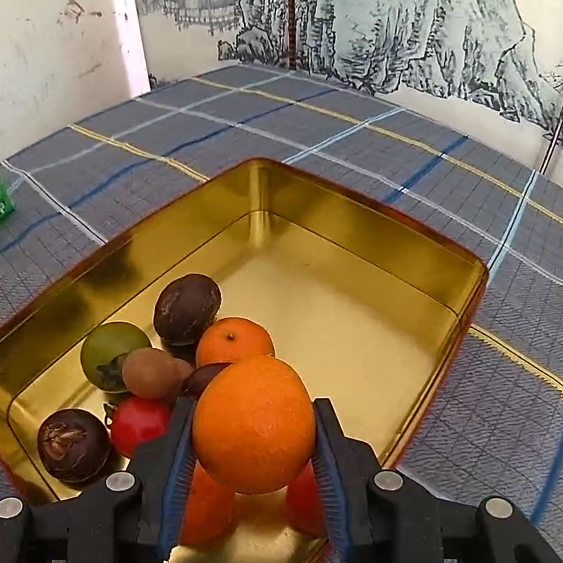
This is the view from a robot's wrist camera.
[request] If the wrist camera rolled 180 degrees about its lens axis, on which side of the green tomato at (108, 342) would the orange at (253, 417) appear, left or right? Format: JSON
[reply] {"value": "left"}
[request] A hand sweeping in sideways from the left side of the frame would come level with which one first, the red tomato at (139, 420) or the orange at (253, 417)? Format: JSON
[reply] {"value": "the red tomato"}
[request] Turning the camera which way, right or left, would fail to move the red tomato at (139, 420) toward the centre of the frame? Format: JSON
[reply] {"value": "right"}
[request] If they were exactly equal in size, which would fill less of the frame: the orange at (253, 417) or the green tomato at (108, 342)? Format: JSON
[reply] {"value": "the green tomato"}
[request] Which border of the frame, right or left, lies nearest the green tomato at (108, 342)? Format: JSON
[reply] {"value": "left"}
